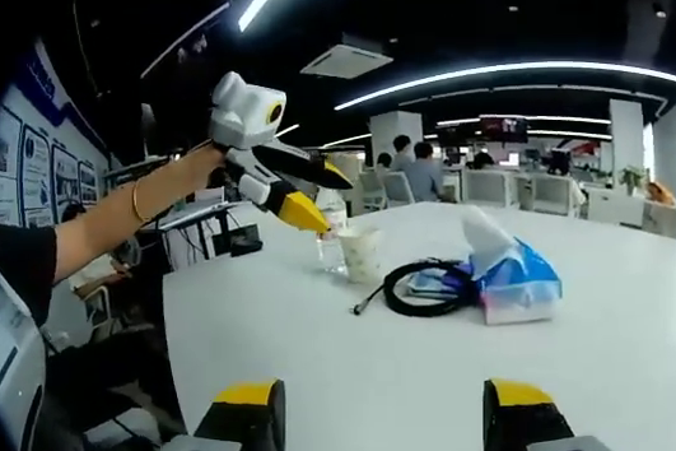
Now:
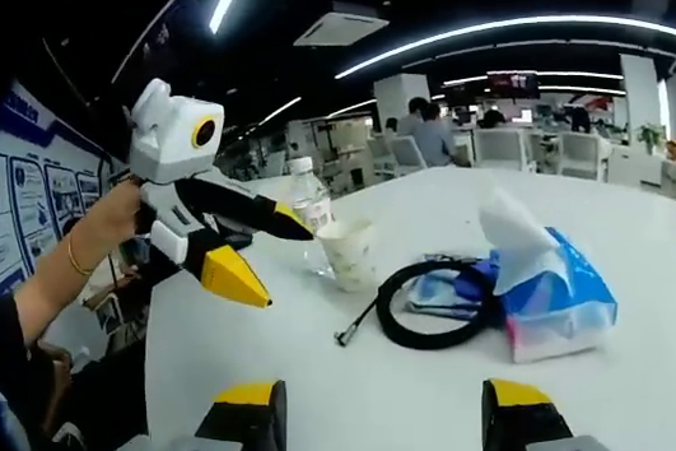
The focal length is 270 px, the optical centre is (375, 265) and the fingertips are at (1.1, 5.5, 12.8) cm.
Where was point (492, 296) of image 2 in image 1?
[470, 282]
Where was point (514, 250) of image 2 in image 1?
[487, 250]
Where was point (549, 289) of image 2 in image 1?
[509, 270]
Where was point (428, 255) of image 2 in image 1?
[421, 259]
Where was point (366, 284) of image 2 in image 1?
[370, 278]
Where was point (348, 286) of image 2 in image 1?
[357, 277]
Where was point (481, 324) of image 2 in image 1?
[463, 302]
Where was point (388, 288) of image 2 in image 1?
[392, 278]
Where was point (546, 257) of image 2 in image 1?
[508, 251]
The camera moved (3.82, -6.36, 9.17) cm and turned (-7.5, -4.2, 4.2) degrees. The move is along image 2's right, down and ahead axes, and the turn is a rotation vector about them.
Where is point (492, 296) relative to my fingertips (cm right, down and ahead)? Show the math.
Same point in image 1: (470, 282)
Lens distortion: small
With the camera's turn undone = (470, 282) rotated by (7.5, 4.2, -4.2) degrees = (493, 239)
Shift in y = 239 − 296 = -57 px
Pixels from centre = 239 − 265 = -26 px
Depth = (focal length × move down − pixels from centre × move ahead) ÷ shift = (270 × (-6.36) − (-26) × 9.17) ÷ (-57) = (-1717.2 − (-238.42)) ÷ (-57) = -1478.78 ÷ (-57) = 25.9 cm
Right of the camera ≈ 12.1 cm
Down from the camera ≈ 3.2 cm
Offset = (right, down, depth) − fingertips = (12.1, 3.2, 25.9) − (1.1, 5.5, 12.8) = (11.0, -2.3, 13.1) cm
Would the fingertips close on that exact spot? no
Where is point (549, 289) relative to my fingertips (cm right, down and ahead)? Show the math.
Same point in image 1: (509, 270)
Lens distortion: too large to triangulate
Estimated depth ≈ 18.5 cm
Right of the camera ≈ 14.1 cm
Down from the camera ≈ 2.0 cm
Offset = (right, down, depth) − fingertips = (14.1, 2.0, 18.5) − (1.1, 5.5, 12.8) = (13.0, -3.5, 5.7) cm
Would the fingertips close on that exact spot? no
